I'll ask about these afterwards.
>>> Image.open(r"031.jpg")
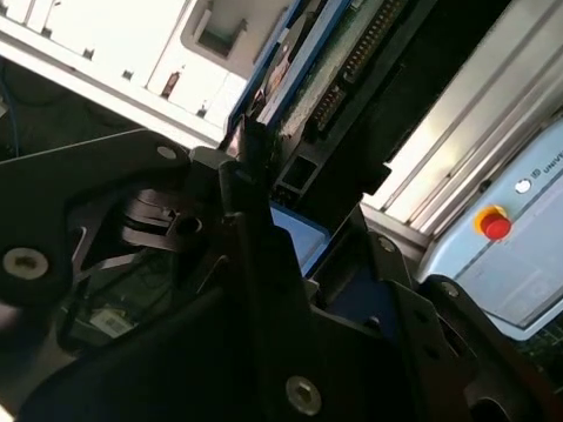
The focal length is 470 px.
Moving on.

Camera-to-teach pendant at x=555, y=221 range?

54.3 centimetres

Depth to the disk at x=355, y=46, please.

11.6 centimetres

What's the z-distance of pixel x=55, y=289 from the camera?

6.8 centimetres

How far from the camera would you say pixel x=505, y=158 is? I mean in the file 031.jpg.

53.2 centimetres

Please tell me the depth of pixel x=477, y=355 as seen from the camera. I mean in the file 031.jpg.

11.1 centimetres

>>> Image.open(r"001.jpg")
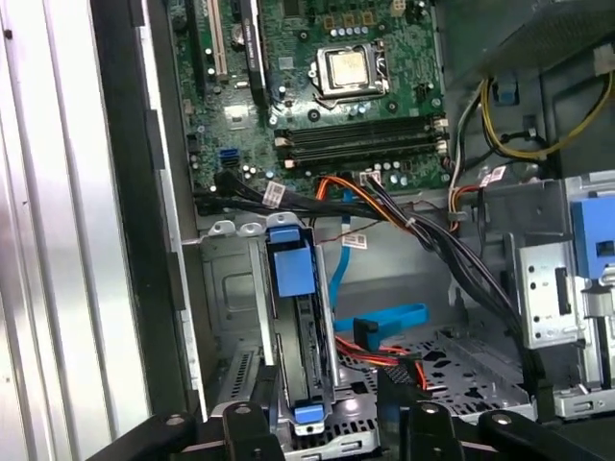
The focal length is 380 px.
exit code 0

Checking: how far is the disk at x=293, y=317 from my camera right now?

22.7 centimetres

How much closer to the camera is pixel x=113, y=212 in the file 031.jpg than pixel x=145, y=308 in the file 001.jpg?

9.7 centimetres

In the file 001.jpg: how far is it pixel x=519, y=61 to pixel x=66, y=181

42.6 centimetres

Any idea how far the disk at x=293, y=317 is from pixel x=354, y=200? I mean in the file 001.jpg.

13.4 centimetres

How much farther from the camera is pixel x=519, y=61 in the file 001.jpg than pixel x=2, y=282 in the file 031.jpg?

25.6 centimetres

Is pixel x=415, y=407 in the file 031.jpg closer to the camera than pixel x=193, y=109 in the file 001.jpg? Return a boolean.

true

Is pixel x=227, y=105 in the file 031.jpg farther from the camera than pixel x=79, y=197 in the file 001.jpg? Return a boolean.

true

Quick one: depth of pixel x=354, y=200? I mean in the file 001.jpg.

32.3 centimetres

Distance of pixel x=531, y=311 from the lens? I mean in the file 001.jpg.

22.5 centimetres

